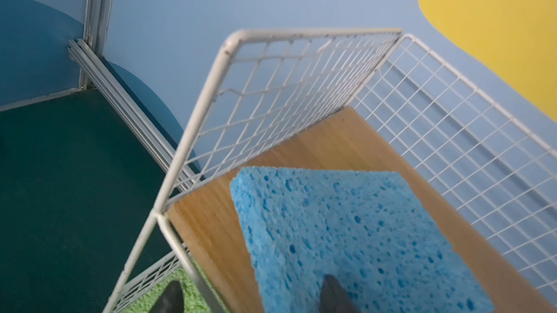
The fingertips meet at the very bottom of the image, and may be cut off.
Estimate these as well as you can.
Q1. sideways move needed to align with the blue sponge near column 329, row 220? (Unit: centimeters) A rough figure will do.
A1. Right: 3 centimeters.

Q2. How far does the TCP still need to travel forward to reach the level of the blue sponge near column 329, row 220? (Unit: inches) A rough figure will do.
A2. 1 inch.

